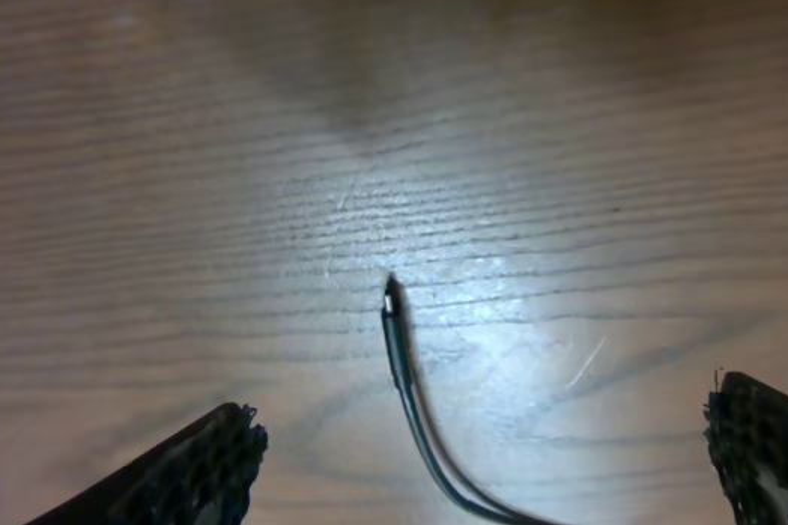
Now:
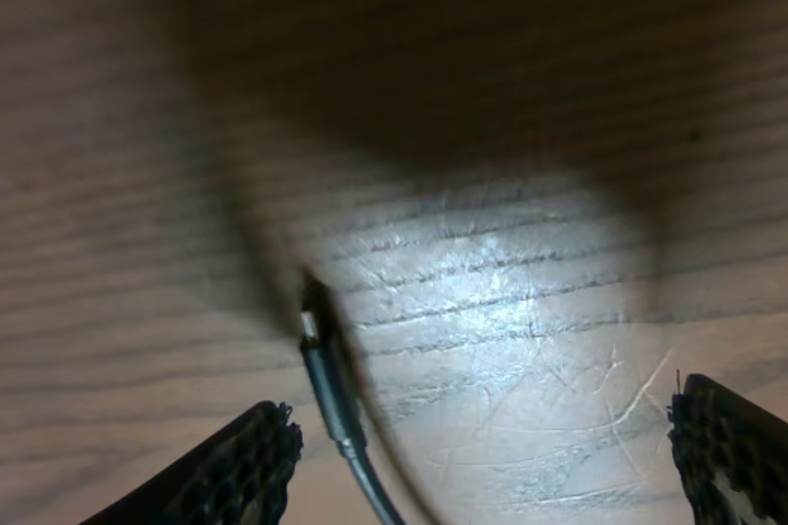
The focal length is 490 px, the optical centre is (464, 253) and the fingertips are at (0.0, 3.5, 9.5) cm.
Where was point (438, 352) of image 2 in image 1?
[459, 328]
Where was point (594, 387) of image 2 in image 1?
[555, 358]
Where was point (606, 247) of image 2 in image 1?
[565, 269]
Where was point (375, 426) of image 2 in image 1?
[414, 377]
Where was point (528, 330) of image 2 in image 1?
[516, 317]
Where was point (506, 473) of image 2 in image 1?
[494, 416]
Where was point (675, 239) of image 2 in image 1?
[604, 268]
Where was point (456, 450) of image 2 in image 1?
[464, 397]
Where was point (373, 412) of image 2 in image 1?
[414, 367]
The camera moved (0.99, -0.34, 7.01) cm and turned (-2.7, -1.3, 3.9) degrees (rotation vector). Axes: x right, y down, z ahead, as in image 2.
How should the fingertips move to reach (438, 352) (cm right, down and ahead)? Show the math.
Same point in image 1: (459, 328)
Lens distortion: small
Without the rotation = (459, 328) rotated by (2.7, 1.3, -3.9) degrees = (474, 304)
Disparity in y = 304 − 352 = -48 px
Pixels from centre = 304 − 253 = 51 px
Depth = (focal length × move down − pixels from centre × move ahead) / disparity = (490 × (-0.34) − 51 × 7.01) / (-48) = (-166.6 − 357.51) / (-48) = -524.11 / (-48) = 10.9 cm
Right of the camera = (x − centre x) × depth / focal length = (438 − 464) × 10.9 / 490 = -0.6 cm
Down from the camera = (y − centre y) × depth / focal length = (352 − 253) × 10.9 / 490 = 2.2 cm
From the fingertips = (right, down, depth) − fingertips = (-0.6, 2.2, 10.9) − (0.0, 3.5, 9.5) = (-0.6, -1.3, 1.4) cm
Would the fingertips close on that exact spot? no
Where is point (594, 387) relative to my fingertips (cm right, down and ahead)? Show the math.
Same point in image 1: (555, 358)
Lens distortion: small
Without the rotation = (555, 358) rotated by (2.7, 1.3, -3.9) degrees = (572, 328)
Disparity in y = 328 − 387 = -59 px
Pixels from centre = 328 − 253 = 75 px
Depth = (focal length × move down − pixels from centre × move ahead) / disparity = (490 × (-0.34) − 75 × 7.01) / (-59) = (-166.6 − 525.75) / (-59) = -692.35 / (-59) = 11.7 cm
Right of the camera = (x − centre x) × depth / focal length = (594 − 464) × 11.7 / 490 = 3.1 cm
Down from the camera = (y − centre y) × depth / focal length = (387 − 253) × 11.7 / 490 = 3.2 cm
From the fingertips = (right, down, depth) − fingertips = (3.1, 3.2, 11.7) − (0.0, 3.5, 9.5) = (3.1, -0.3, 2.2) cm
Would the fingertips close on that exact spot? no
